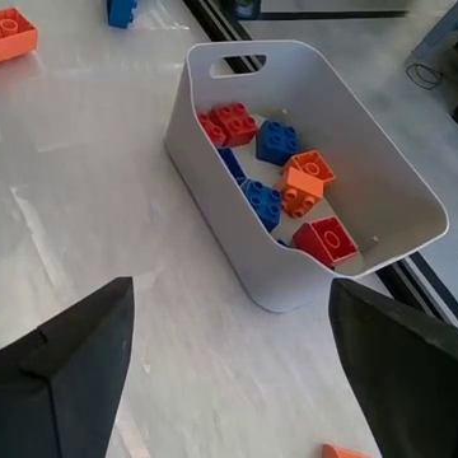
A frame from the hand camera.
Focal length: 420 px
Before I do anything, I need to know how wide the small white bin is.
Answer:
0.155 m
